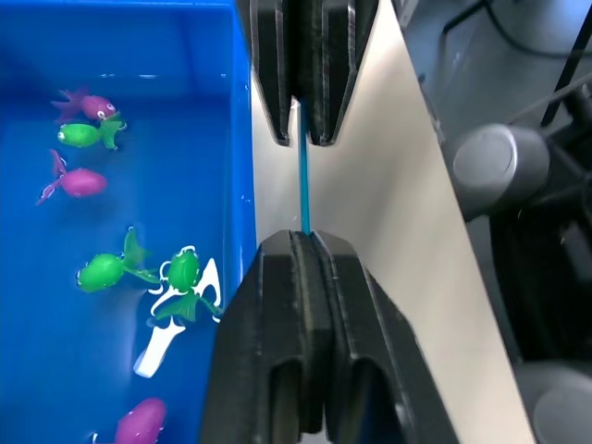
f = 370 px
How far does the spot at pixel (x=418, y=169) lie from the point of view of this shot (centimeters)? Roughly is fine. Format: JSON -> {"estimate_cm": 30}
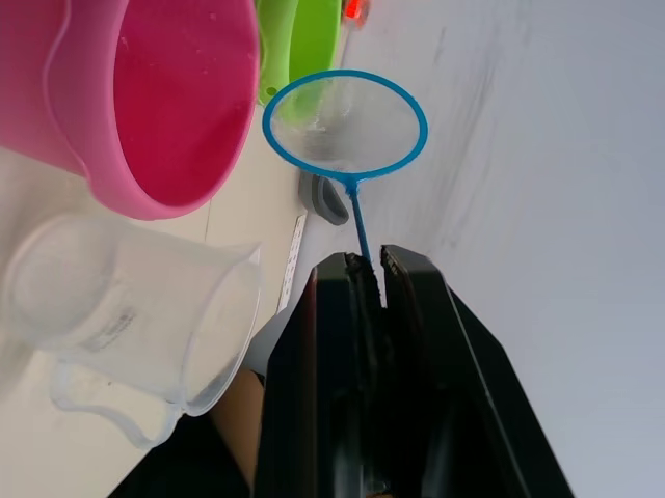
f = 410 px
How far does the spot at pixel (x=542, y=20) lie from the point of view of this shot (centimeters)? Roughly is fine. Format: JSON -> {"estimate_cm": 63}
